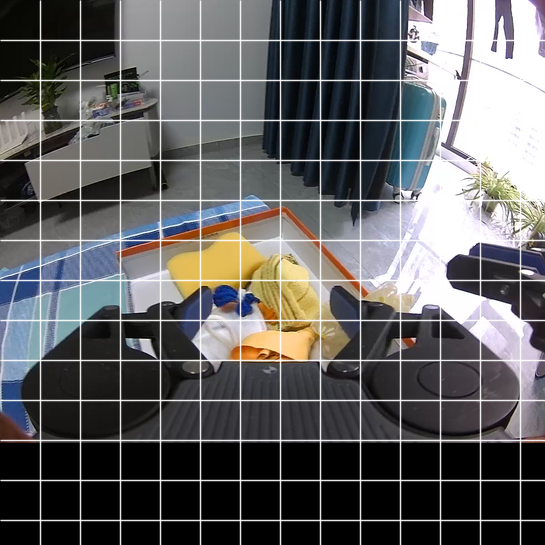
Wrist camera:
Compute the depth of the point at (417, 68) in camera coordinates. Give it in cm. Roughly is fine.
127
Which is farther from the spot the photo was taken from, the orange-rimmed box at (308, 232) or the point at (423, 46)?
point at (423, 46)
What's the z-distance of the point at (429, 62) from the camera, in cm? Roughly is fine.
131
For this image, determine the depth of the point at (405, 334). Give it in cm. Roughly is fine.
8
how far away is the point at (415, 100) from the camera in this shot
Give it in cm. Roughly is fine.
91
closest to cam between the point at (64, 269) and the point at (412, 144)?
point at (64, 269)
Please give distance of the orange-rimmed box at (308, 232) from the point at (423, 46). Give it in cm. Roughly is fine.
262
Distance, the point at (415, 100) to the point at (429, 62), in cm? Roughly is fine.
95
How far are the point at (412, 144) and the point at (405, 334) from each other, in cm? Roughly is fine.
122
